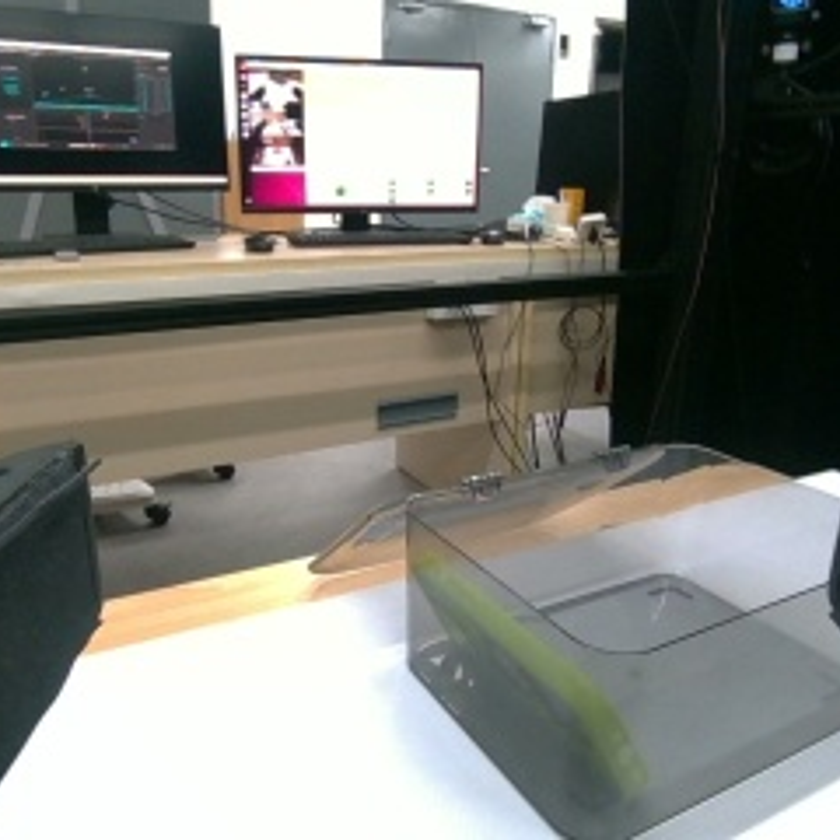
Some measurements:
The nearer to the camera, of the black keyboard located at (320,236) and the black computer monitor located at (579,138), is the black keyboard.
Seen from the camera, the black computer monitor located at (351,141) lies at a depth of 185cm.
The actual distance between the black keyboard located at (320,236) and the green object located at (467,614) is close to 158cm.
